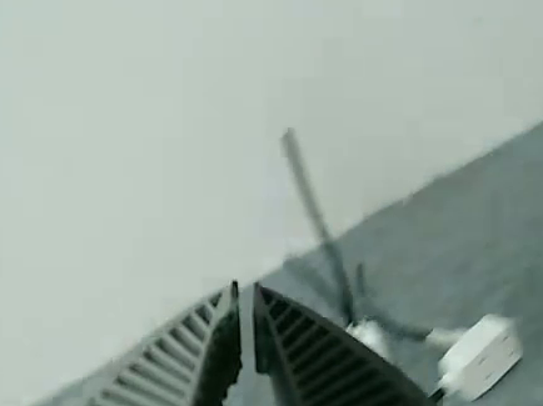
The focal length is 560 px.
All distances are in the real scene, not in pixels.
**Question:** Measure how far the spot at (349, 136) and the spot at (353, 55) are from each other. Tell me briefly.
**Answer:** 8 centimetres or so.

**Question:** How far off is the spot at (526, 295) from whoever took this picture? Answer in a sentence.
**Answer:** The depth is 41 centimetres.

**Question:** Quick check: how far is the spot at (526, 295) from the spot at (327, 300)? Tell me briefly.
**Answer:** Around 16 centimetres, point to point.

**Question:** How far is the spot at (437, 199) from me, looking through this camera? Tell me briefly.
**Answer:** Estimated at 59 centimetres.

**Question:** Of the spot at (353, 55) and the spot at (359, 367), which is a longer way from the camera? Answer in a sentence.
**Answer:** The more distant is the spot at (353, 55).

